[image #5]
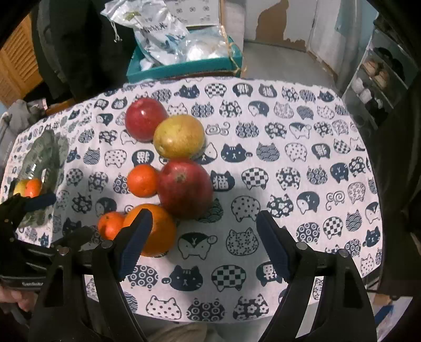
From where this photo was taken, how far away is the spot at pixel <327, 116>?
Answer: 24.9 cm
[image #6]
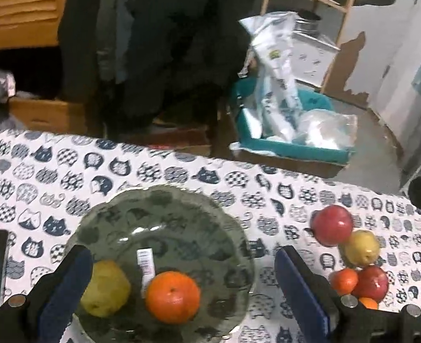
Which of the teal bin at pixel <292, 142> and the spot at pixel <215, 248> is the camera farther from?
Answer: the teal bin at pixel <292, 142>
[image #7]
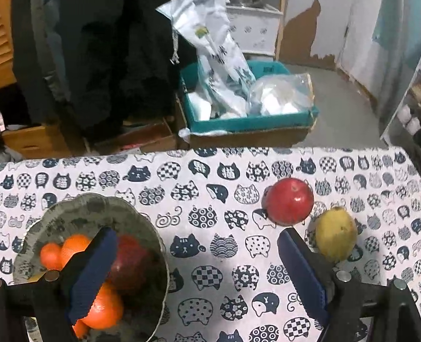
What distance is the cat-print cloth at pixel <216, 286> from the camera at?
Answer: 25.5 cm
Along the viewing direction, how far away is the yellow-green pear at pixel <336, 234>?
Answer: 27.3 cm
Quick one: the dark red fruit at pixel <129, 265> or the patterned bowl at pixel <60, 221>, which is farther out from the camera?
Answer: the patterned bowl
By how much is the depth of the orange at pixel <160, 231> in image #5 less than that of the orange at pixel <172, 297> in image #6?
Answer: 10.6 cm
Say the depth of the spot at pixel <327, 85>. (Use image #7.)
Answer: 141.5 cm
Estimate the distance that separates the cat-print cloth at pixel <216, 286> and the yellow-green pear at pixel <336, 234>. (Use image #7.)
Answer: 18.0 cm
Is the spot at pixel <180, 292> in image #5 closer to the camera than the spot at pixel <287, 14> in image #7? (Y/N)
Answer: Y
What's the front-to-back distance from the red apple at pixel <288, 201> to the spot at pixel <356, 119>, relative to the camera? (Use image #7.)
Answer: 88.3 cm
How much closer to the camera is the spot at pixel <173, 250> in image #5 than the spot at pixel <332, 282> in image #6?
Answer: 17.5 cm
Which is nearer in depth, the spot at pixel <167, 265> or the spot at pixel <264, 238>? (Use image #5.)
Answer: the spot at pixel <264, 238>
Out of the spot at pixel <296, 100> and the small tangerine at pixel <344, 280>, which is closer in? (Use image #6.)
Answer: the small tangerine at pixel <344, 280>
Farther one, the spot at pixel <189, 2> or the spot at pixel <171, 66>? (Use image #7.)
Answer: the spot at pixel <171, 66>
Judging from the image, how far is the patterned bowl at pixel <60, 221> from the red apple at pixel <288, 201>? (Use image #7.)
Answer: 36.7 cm
